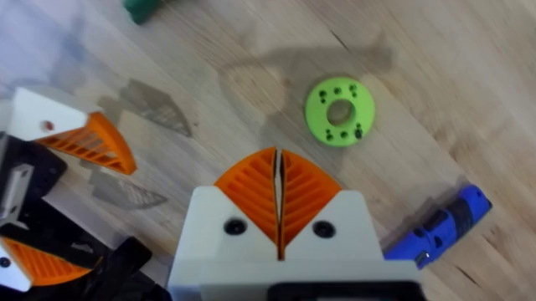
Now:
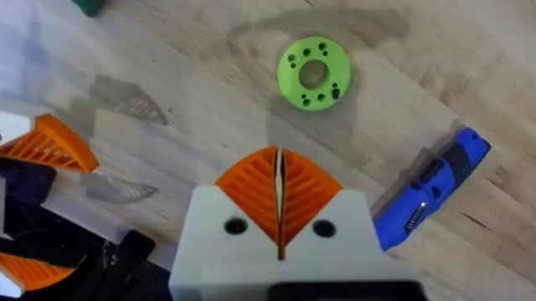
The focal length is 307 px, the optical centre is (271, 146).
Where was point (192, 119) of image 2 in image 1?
[215, 136]
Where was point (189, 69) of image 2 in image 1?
[222, 89]
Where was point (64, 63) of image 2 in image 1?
[101, 62]
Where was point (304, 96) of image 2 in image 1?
[328, 131]
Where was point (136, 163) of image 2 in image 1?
[150, 170]
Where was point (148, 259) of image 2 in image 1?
[142, 269]
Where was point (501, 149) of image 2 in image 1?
[499, 209]
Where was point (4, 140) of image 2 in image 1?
[55, 130]
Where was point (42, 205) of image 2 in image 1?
[43, 198]
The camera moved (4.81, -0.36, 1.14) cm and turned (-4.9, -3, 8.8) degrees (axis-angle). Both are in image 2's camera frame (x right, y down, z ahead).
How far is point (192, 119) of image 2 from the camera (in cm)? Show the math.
Match in image 1: (215, 136)
Lens distortion: small
Corrected for the turn = (215, 136) rotated by (4.9, 3, -8.8) degrees = (228, 117)
Parallax in x = 228 − 192 = 36 px
Pixels from centre = 228 − 271 = -43 px
Depth = (focal length × move right − pixels from centre × move ahead) ÷ parallax = (307 × 4.81 − (-43) × 1.14) ÷ 36 = (1476.67 − (-49.02)) ÷ 36 = 1525.69 ÷ 36 = 42.4 cm
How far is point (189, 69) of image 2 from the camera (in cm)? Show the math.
Match in image 1: (222, 89)
Lens distortion: small
Corrected for the turn = (222, 89) rotated by (4.9, 3, -8.8) degrees = (227, 69)
Parallax in x = 227 − 189 = 38 px
Pixels from centre = 227 − 271 = -44 px
Depth = (focal length × move right − pixels from centre × move ahead) ÷ parallax = (307 × 4.81 − (-44) × 1.14) ÷ 38 = (1476.67 − (-50.16)) ÷ 38 = 1526.83 ÷ 38 = 40.2 cm
